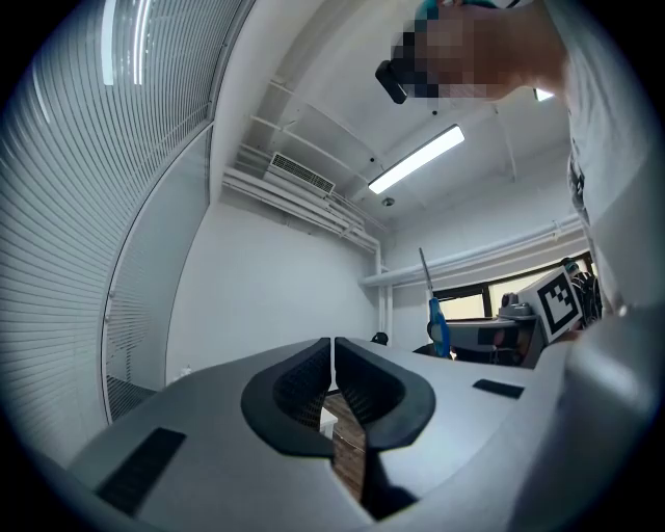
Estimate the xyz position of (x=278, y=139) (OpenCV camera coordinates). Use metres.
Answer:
(-0.699, -1.668, 1.709)

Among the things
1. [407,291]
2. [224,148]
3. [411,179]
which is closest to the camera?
[224,148]

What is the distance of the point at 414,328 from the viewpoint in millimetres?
2321

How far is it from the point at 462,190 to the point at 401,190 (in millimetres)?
1093

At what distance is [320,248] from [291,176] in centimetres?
127.2

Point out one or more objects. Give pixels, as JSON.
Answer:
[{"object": "scissors", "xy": [433, 312]}]

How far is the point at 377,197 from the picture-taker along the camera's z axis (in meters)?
2.602

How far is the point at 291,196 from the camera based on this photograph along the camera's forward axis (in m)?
1.944

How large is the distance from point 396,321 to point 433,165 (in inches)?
102.52

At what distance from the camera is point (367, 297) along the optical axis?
9.948ft

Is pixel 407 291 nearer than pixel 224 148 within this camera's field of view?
No

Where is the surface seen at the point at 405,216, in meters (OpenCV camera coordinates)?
(1.487, -0.966, 2.904)

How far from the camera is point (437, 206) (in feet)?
7.844

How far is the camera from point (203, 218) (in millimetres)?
1475

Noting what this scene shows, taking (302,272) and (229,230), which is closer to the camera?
(229,230)

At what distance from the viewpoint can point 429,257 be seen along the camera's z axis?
2.343 metres

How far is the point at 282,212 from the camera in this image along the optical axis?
2427mm

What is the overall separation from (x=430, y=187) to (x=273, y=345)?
3.326 meters
